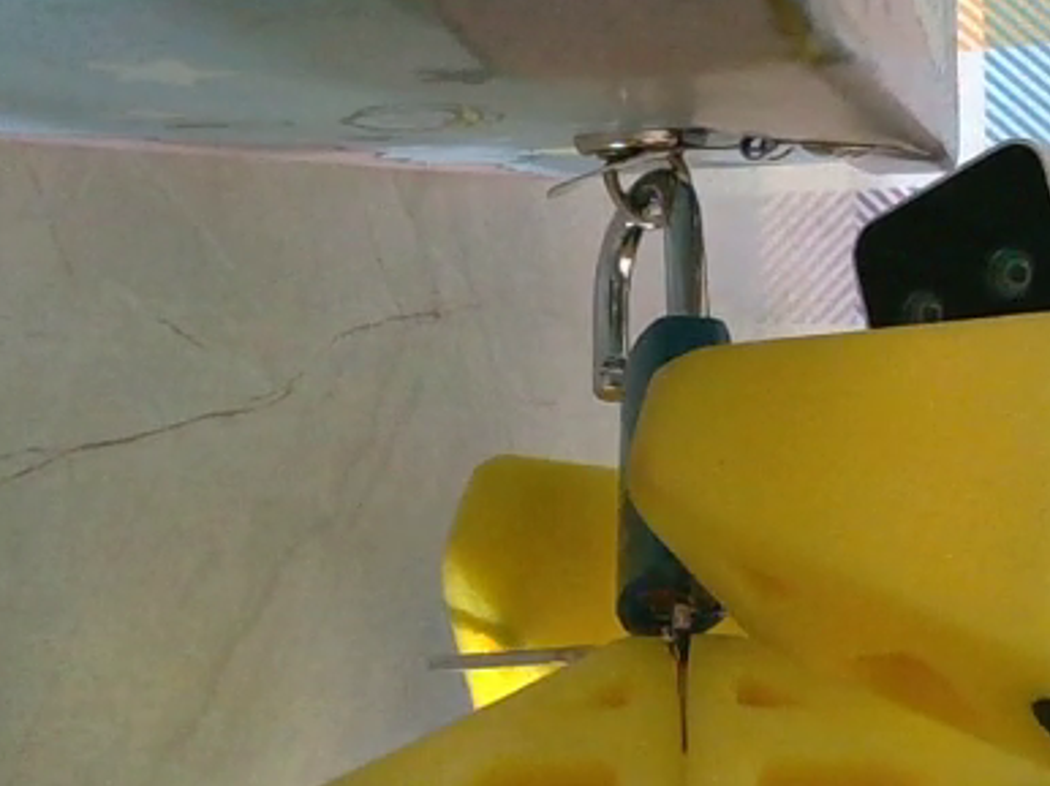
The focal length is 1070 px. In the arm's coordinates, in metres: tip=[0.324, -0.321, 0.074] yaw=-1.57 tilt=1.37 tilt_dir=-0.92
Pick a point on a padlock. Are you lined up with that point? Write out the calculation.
Padlock: at (670, 365)
Spot straight below the gripper: (684, 698)
Error right in the image ≈ -0.007 m
Error up in the image ≈ 0.028 m
Image right, in the arm's axes = (cos(yaw), sin(yaw)) = (cos(-1.57), sin(-1.57)) = (0.001, -1.000)
Image up, in the arm's axes = (-sin(yaw), cos(yaw)) = (1.000, 0.001)
Move = error right × image right + error up × image up = -0.007 × (0.001, -1.000) + 0.028 × (1.000, 0.001) = (0.028, 0.007) m
New position = tip + move = (0.324, -0.321) + (0.028, 0.007) = (0.352, -0.314) m
Length of the move = √(0.028² + 0.007²) = 0.029 m
Lined up (within 0.02 m)? 0.029 ≥ 0.02, so no
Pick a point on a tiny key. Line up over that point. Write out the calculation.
Tiny key: at (659, 558)
Spot straight below the gripper: (684, 698)
Error right in the image ≈ -0.004 m
Error up in the image ≈ 0.012 m
Image right, in the arm's axes = (cos(yaw), sin(yaw)) = (cos(-1.57), sin(-1.57)) = (0.001, -1.000)
Image up, in the arm's axes = (-sin(yaw), cos(yaw)) = (1.000, 0.001)
Move = error right × image right + error up × image up = -0.004 × (0.001, -1.000) + 0.012 × (1.000, 0.001) = (0.012, 0.004) m
New position = tip + move = (0.324, -0.321) + (0.012, 0.004) = (0.336, -0.317) m
Length of the move = √(0.012² + 0.004²) = 0.013 m
Lined up to begin with (within 0.02 m)? 0.013 < 0.02, so yes
